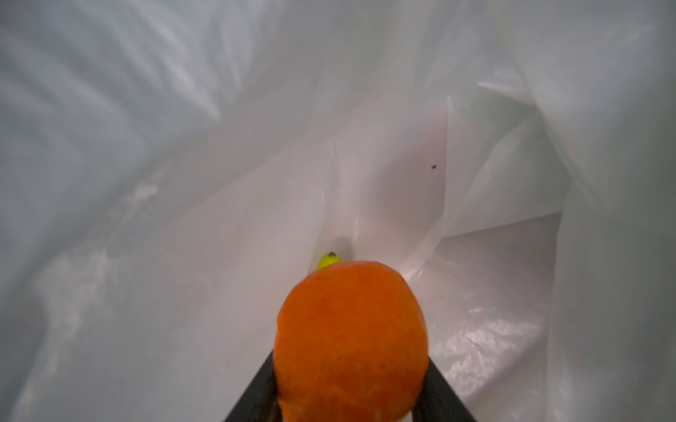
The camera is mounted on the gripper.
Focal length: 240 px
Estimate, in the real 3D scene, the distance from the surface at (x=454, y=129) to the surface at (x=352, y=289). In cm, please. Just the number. 15.5
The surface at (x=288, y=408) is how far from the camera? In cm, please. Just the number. 6.7
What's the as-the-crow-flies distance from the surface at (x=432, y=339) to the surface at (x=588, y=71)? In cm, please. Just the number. 18.0
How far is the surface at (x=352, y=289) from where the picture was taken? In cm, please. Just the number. 7.6
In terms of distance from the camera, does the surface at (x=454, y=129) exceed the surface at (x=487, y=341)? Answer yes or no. Yes.
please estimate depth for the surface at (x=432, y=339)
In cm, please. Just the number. 17.3
